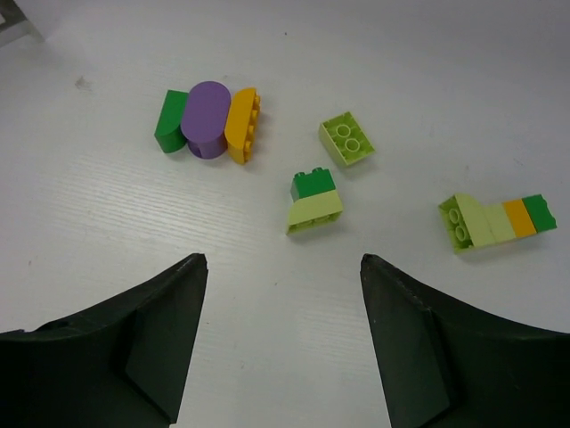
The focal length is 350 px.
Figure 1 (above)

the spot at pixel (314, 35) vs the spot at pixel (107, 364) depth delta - 306 mm
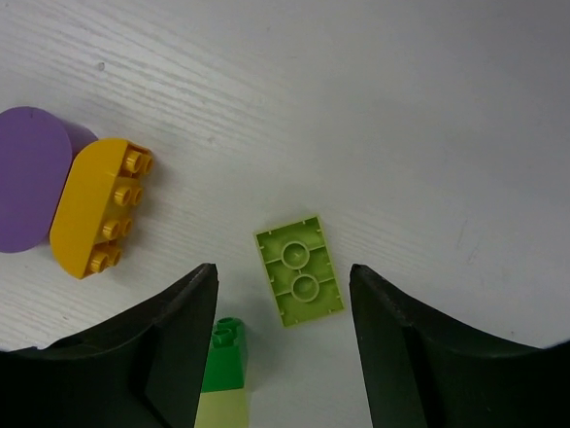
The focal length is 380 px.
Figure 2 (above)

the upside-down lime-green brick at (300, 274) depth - 176 mm
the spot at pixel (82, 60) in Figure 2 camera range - 189 mm
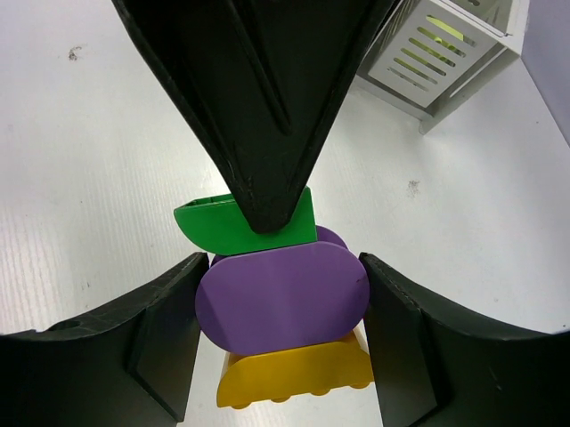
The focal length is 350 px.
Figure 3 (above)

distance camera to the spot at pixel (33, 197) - 275 mm
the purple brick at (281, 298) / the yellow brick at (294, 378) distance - 33 mm
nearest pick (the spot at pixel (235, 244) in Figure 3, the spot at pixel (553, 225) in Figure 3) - the spot at pixel (235, 244) in Figure 3
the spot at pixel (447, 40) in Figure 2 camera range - 196 mm
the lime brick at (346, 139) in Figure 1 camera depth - 317 mm
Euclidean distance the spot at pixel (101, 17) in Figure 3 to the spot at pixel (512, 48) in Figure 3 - 374 mm
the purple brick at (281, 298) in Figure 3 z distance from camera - 125 mm
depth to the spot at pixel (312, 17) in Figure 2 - 193 mm
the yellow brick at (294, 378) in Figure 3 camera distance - 132 mm
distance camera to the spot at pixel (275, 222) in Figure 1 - 308 mm
